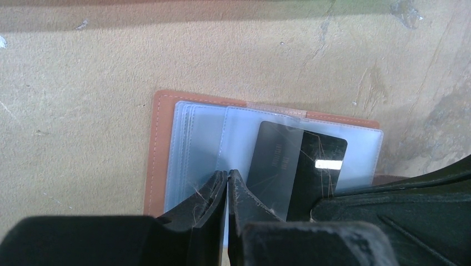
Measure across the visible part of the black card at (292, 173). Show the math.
Actual size ~ 5.8 cm
Edge pixels: (251, 164), (335, 184)
Size in the image = sqrt((335 - 251)**2 + (184 - 164)**2) = 86 px
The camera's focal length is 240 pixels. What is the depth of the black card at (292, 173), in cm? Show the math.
Depth = focal length * actual size / size in the image = 240 * 5.8 / 86 = 16.2 cm
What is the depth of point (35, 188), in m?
0.13
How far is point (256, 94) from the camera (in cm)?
16.2
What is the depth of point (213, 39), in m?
0.15
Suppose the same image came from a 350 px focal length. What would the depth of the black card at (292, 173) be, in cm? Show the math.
Depth = focal length * actual size / size in the image = 350 * 5.8 / 86 = 23.6 cm
